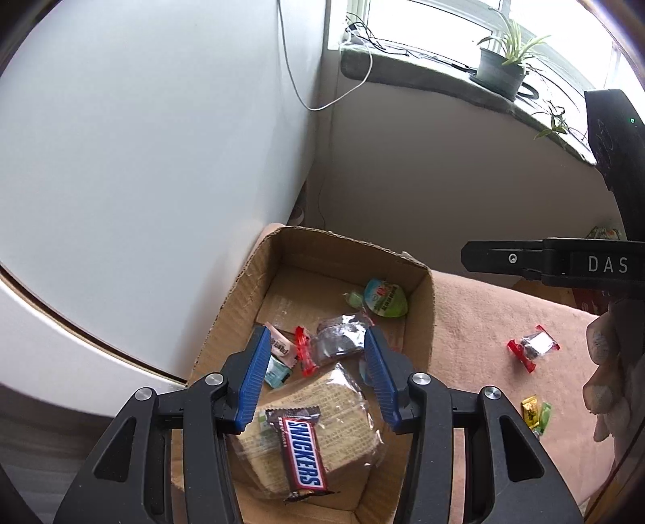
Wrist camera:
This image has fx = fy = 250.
the spot at x=508, y=321 camera distance - 0.260 m
range to the spot at x=377, y=136 - 0.551 m
camera depth of the spot at x=274, y=277 - 0.272 m
the spot at x=479, y=127 distance from viewpoint - 0.437 m
distance the spot at x=479, y=127 to the spot at x=274, y=277 - 0.590 m
